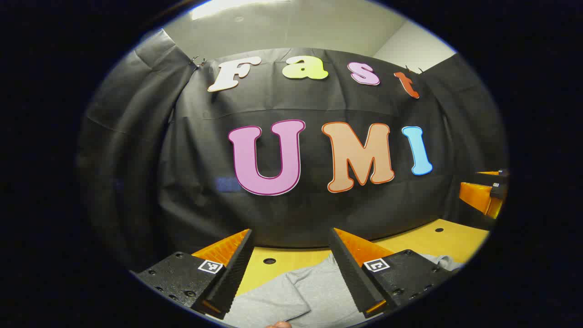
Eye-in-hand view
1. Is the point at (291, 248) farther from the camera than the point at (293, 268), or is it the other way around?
point at (291, 248)
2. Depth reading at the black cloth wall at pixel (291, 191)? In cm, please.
55.8
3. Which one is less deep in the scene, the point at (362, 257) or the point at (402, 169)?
point at (362, 257)
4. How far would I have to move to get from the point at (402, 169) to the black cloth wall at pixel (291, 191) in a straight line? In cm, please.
50.7
